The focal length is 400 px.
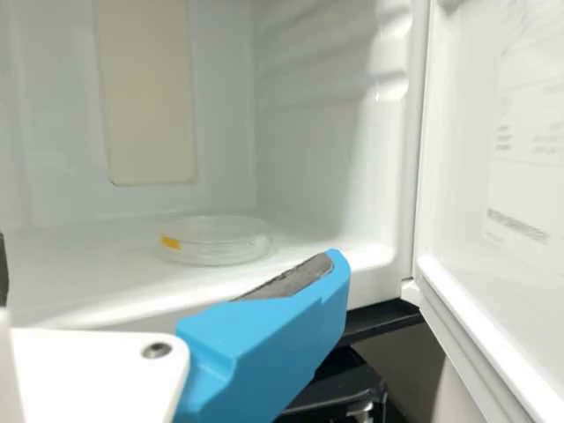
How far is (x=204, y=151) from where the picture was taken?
0.493 metres

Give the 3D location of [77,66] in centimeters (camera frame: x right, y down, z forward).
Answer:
(-21.1, -14.9, 41.2)

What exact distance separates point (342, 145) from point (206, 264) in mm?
165

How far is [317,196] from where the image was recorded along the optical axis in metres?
0.408

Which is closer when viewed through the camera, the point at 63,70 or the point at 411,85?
the point at 411,85

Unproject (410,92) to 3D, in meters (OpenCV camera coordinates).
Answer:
(0.096, -0.089, 0.298)

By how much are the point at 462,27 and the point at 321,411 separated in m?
0.268

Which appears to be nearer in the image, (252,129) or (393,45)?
(393,45)

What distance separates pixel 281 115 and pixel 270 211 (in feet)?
0.386

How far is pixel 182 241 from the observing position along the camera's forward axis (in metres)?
0.292

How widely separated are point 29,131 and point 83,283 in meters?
0.223

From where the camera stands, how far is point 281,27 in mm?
438

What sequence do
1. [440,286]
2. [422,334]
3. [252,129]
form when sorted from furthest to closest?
1. [252,129]
2. [422,334]
3. [440,286]

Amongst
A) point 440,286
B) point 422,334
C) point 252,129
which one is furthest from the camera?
point 252,129

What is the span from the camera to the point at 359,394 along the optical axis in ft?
0.890

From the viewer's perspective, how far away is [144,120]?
45.3 centimetres

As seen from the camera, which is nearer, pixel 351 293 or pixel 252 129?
pixel 351 293

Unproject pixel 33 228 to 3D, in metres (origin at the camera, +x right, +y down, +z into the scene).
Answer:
(-0.260, 0.019, 0.419)

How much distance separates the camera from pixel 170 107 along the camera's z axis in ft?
1.513

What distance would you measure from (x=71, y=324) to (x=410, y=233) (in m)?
0.245

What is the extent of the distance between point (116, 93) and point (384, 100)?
28.9cm

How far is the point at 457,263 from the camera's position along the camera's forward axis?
0.871 feet

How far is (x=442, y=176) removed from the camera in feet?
0.938
